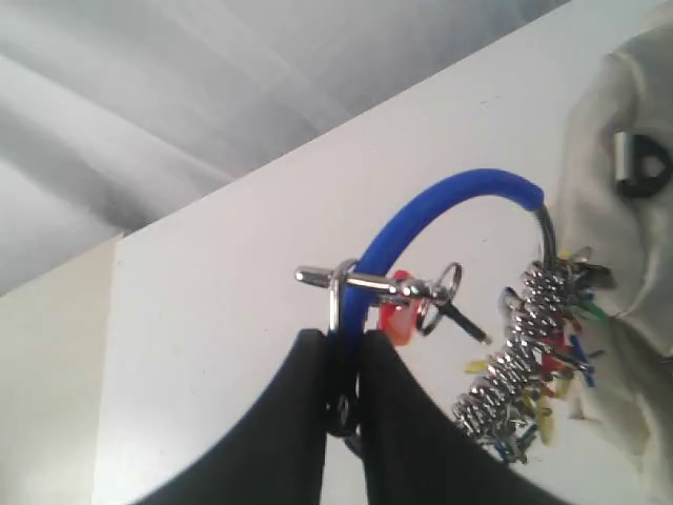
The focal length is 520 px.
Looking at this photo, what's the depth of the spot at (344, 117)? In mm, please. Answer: Approximately 794mm
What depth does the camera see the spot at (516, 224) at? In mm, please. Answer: Approximately 531mm
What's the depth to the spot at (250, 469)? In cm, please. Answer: Approximately 6.7cm
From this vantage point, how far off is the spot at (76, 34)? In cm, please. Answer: Approximately 65.9cm
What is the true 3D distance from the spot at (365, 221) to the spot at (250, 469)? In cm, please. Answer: Approximately 57.5cm
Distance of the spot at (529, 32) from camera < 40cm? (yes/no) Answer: No
